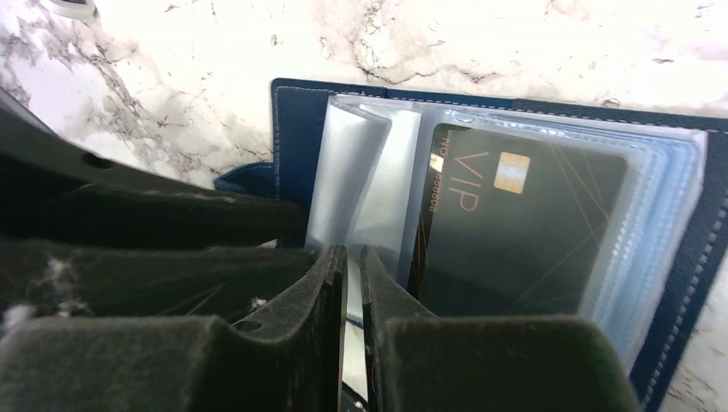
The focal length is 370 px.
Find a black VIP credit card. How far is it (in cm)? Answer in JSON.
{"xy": [519, 199], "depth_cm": 11.7}
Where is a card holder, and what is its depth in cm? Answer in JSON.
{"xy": [299, 96], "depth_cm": 16.0}
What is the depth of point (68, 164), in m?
0.12
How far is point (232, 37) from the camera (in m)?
0.18
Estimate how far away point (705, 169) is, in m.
0.09
